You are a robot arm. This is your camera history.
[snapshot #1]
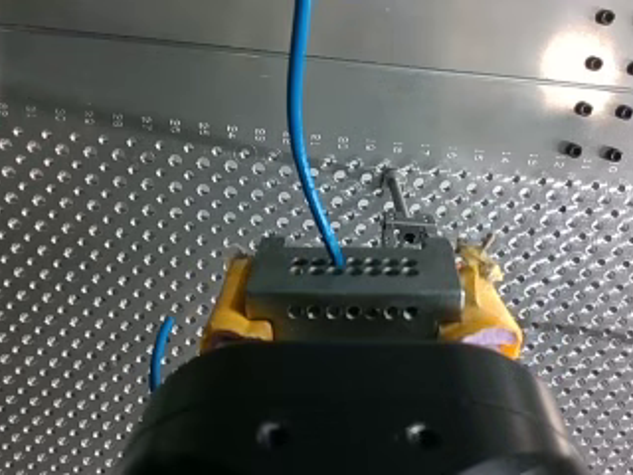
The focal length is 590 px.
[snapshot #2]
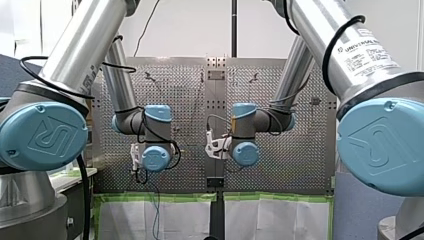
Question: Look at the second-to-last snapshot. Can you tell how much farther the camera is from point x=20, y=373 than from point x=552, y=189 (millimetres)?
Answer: 85

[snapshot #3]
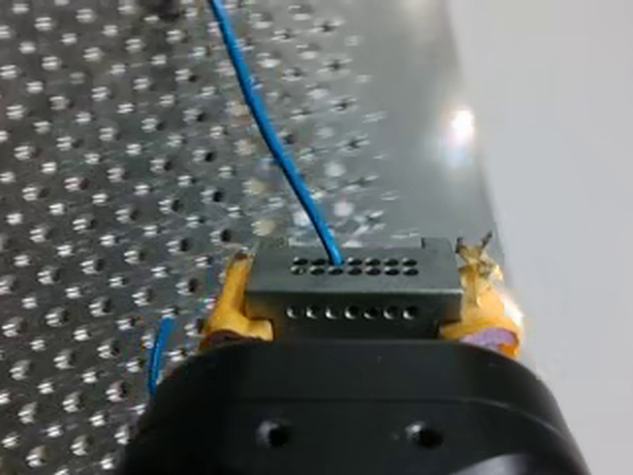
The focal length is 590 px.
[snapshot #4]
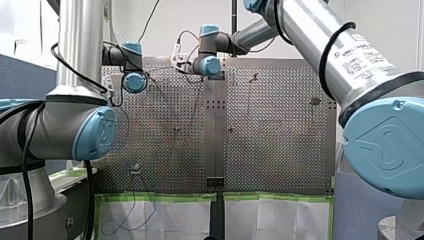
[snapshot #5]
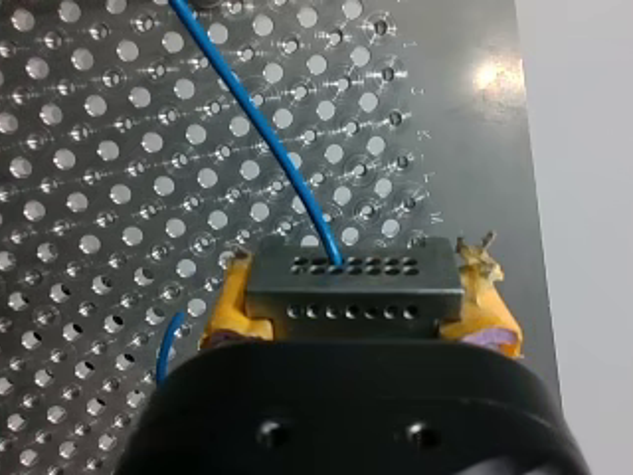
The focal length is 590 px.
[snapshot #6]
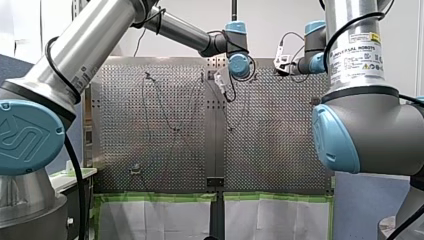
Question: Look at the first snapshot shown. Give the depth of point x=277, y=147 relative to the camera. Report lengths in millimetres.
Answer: 460

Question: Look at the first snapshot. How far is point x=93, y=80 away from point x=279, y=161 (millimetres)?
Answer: 144

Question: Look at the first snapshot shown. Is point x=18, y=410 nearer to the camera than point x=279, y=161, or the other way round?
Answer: point x=279, y=161

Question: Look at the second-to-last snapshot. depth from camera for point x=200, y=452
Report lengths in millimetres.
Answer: 73

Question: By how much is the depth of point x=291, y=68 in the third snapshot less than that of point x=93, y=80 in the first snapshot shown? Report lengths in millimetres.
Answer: 135

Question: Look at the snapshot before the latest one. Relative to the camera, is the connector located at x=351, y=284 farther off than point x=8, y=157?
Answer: No

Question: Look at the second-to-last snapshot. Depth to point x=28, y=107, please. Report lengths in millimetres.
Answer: 279

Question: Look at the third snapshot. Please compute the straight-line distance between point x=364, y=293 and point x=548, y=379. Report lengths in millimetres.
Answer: 228

